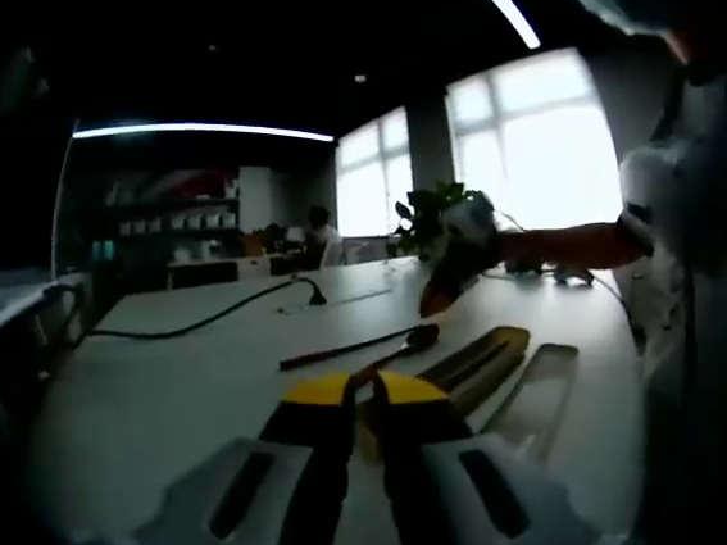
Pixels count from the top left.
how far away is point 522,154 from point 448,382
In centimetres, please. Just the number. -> 259.3
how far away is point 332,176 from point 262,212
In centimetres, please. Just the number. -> 151.5
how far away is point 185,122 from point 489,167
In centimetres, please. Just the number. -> 369.3
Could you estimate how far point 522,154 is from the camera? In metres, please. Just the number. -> 2.032
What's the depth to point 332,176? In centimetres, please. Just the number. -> 448.2
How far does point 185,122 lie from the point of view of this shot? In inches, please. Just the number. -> 98.2
